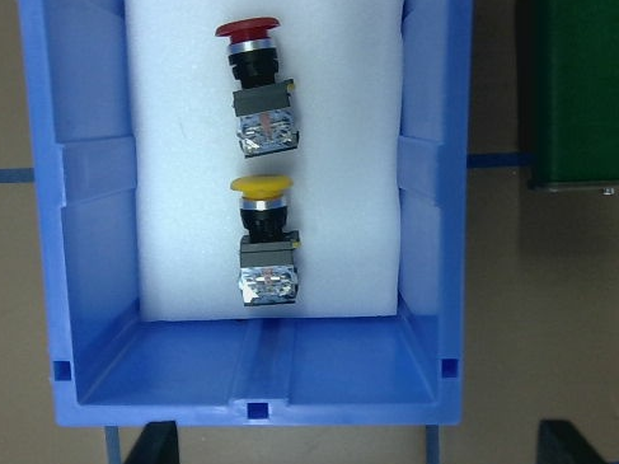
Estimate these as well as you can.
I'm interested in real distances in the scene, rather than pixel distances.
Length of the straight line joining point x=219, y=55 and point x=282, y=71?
4.1 centimeters.
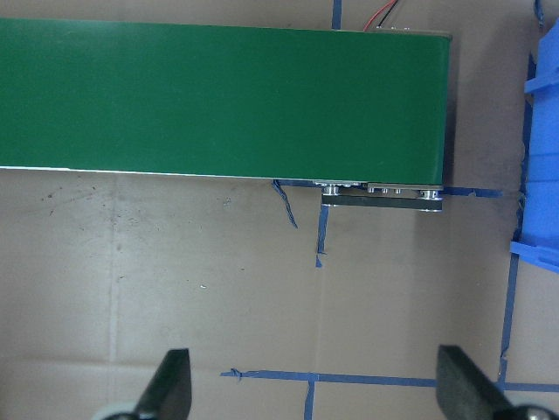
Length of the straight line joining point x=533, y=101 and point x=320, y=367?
41.3 centimeters.
